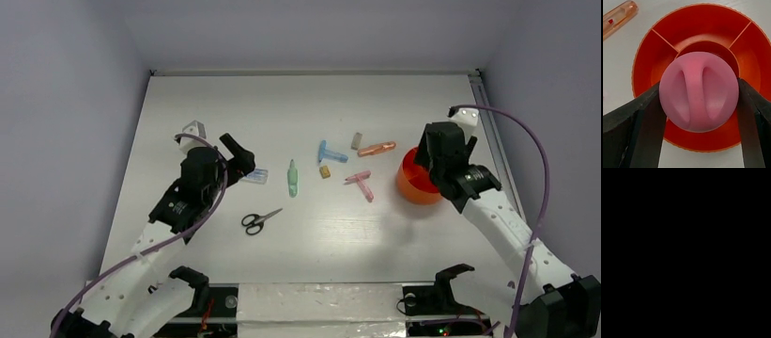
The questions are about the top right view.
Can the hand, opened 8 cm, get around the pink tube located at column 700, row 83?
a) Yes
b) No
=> a)
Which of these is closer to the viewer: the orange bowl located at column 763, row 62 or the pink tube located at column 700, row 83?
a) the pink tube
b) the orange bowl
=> a)
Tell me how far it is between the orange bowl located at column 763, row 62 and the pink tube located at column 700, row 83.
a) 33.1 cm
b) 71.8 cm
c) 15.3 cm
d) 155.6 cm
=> c)
